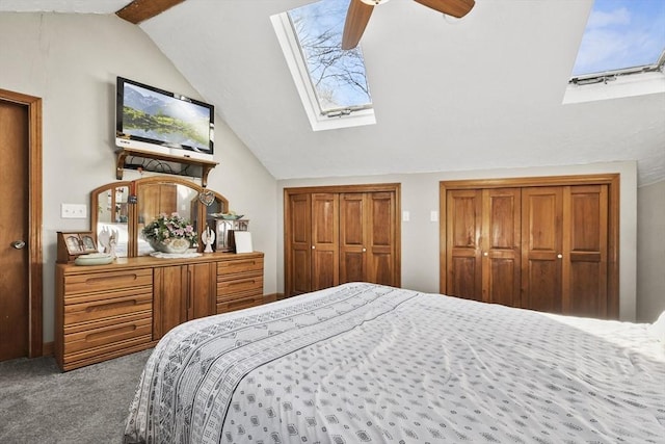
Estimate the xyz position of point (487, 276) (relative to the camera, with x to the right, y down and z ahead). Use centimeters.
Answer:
(171, 59, 375)

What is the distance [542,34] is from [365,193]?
2.42m

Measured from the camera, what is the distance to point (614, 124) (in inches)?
115

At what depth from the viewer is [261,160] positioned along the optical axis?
15.2 ft

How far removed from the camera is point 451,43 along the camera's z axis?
269 cm

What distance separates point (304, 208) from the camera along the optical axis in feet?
15.6

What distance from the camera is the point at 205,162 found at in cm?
374

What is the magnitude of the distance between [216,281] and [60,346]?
4.28 feet

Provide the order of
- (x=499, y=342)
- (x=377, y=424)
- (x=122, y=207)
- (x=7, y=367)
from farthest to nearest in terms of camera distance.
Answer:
(x=122, y=207) > (x=7, y=367) > (x=499, y=342) > (x=377, y=424)

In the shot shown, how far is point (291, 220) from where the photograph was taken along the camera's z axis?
15.9 ft

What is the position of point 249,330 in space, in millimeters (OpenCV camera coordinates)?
(-345, 451, 1426)

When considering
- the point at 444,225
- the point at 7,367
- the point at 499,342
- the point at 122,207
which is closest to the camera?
the point at 499,342

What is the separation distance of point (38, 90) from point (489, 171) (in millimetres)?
4215

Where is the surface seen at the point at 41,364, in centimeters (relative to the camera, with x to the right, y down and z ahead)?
(-223, 109, 261)

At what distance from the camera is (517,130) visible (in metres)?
3.22

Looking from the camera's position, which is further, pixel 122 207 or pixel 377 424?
pixel 122 207

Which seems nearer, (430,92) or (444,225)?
(430,92)

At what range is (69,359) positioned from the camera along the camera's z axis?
8.07 ft

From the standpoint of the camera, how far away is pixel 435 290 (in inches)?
156

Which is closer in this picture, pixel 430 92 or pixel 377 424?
pixel 377 424

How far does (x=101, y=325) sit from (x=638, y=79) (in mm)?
4609

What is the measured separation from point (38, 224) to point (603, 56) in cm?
466

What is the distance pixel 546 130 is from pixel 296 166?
283 cm
